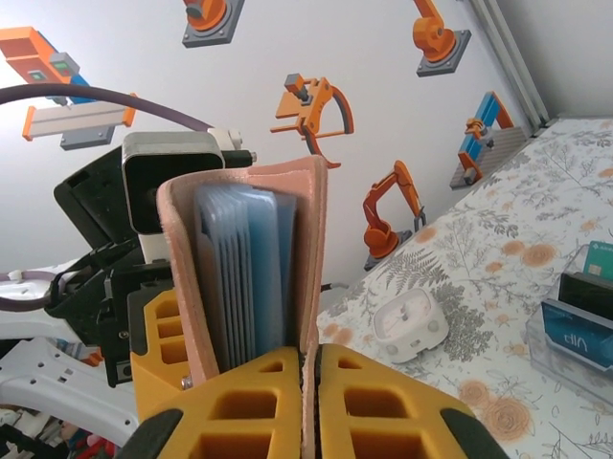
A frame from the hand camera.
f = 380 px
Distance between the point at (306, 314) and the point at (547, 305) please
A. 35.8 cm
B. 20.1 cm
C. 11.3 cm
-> A
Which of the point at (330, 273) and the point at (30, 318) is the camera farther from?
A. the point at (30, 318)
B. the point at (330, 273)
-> B
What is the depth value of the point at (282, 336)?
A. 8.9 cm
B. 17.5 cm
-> A
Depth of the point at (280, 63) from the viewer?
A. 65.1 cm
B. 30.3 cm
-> A
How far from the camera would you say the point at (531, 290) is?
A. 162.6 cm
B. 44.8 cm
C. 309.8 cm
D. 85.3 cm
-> B
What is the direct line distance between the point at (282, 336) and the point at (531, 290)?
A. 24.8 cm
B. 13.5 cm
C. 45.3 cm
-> C
